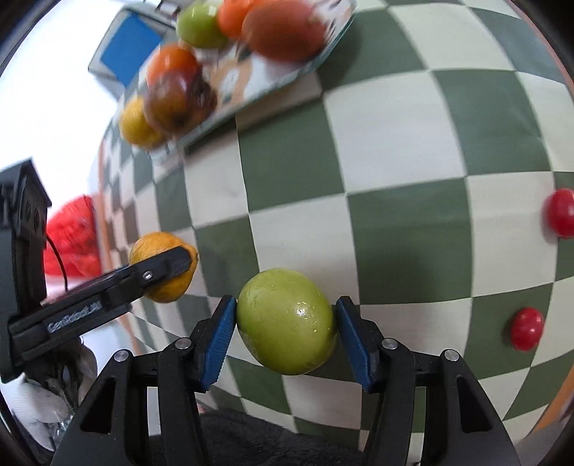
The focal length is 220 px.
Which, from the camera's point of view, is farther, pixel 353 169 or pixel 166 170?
pixel 166 170

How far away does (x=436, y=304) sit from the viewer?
0.376ft

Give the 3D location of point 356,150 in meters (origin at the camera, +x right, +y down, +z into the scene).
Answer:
(0.046, -0.059, 0.127)

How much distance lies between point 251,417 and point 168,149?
1.149 feet

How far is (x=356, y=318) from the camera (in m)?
0.094

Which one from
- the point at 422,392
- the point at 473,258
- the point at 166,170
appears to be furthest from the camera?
the point at 166,170

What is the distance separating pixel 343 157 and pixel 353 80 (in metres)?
0.059

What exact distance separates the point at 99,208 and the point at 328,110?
0.636 m

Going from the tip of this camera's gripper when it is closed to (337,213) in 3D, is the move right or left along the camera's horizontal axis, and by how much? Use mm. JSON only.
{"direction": "right", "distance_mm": 33}

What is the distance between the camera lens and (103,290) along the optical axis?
7.5 centimetres

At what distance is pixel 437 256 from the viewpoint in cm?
11.2

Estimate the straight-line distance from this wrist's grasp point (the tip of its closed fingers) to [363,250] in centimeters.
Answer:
5.9

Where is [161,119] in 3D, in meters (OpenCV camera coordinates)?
(-0.102, -0.101, 0.140)

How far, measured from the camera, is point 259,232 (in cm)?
17.5

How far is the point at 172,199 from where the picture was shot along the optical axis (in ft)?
0.767

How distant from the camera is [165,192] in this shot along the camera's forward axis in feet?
0.786

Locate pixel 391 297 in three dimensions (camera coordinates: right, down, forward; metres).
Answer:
(0.070, 0.036, 0.131)

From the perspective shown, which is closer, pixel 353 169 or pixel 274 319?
pixel 274 319

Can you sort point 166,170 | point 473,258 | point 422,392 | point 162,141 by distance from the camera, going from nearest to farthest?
1. point 473,258
2. point 422,392
3. point 162,141
4. point 166,170

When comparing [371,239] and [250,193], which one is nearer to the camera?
[371,239]

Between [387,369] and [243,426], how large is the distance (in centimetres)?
27.4

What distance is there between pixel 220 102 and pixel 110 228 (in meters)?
0.436

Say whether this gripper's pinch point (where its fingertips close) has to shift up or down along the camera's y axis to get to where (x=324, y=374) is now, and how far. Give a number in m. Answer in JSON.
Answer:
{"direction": "down", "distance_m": 0.078}

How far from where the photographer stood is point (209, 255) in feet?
0.693

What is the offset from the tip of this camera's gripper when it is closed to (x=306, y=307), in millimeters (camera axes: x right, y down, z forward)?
(9, -6, -26)

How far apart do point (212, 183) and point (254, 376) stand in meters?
0.209

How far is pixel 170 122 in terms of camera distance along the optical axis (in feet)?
0.474
